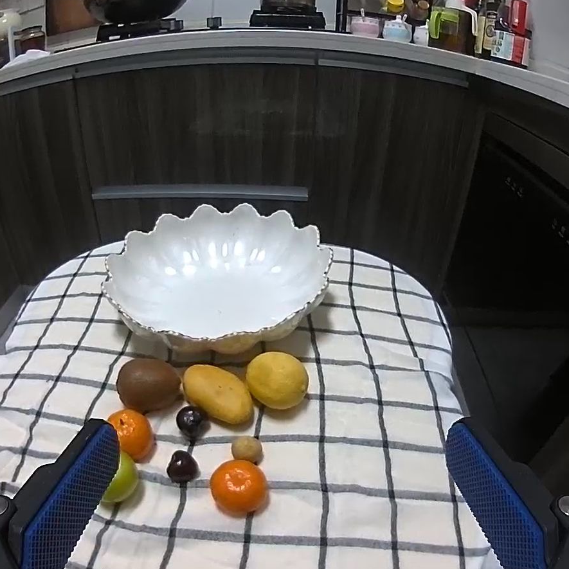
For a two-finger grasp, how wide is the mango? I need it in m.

0.050 m

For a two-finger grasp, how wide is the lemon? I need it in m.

0.061 m

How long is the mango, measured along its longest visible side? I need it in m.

0.073 m

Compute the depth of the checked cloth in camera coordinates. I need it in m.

0.280 m

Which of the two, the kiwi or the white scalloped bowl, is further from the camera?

the white scalloped bowl

